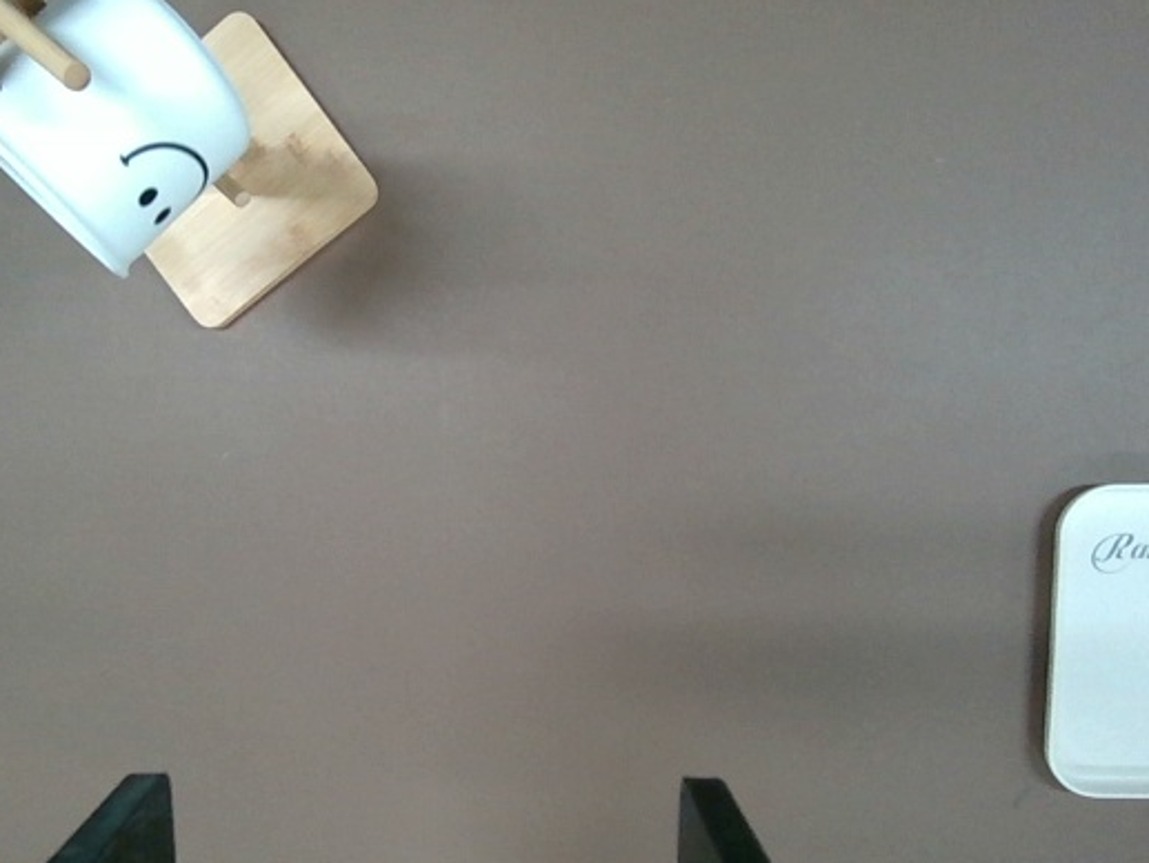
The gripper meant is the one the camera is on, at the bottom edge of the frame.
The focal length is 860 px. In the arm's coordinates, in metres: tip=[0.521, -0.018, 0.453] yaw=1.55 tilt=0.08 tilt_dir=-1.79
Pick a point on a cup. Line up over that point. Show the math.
Cup: pixel (114, 156)
Going straight down, the gripper lands at: (516, 538)
Offset right in the picture ≈ -0.140 m
Offset up in the picture ≈ 0.184 m
Picture right, in the arm's axes = (cos(yaw), sin(yaw)) = (cos(1.55), sin(1.55)) = (0.021, 1.000)
Picture up, in the arm's axes = (-sin(yaw), cos(yaw)) = (-1.000, 0.021)
Move = offset right × picture right + offset up × picture up = -0.140 × (0.021, 1.000) + 0.184 × (-1.000, 0.021) = (-0.187, -0.136) m
Goal = tip + move = (0.521, -0.018) + (-0.187, -0.136) = (0.334, -0.154) m
Length of the move = √((-0.187)² + (-0.136)²) = 0.231 m
Lined up to begin with (within 0.02 m)? 0.231 ≥ 0.02, so no
